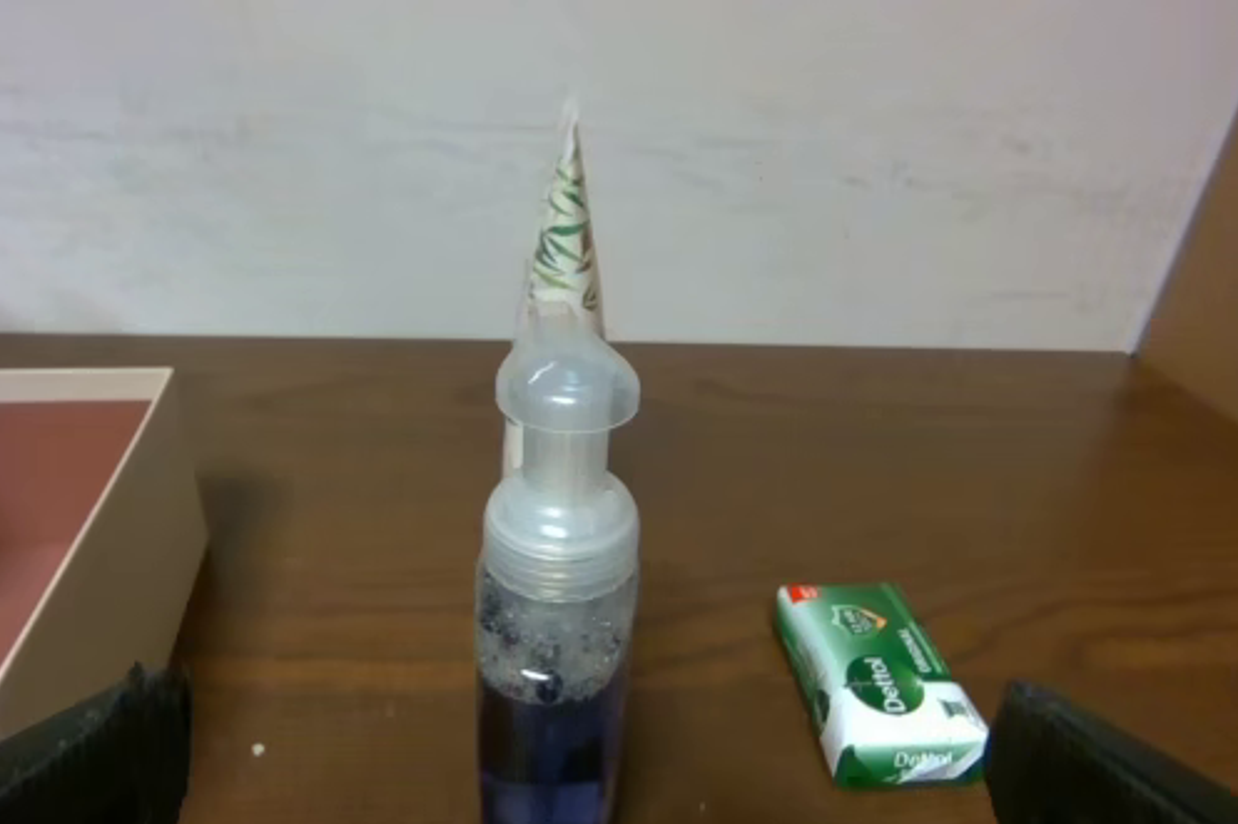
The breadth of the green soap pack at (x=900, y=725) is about 5.5 centimeters.
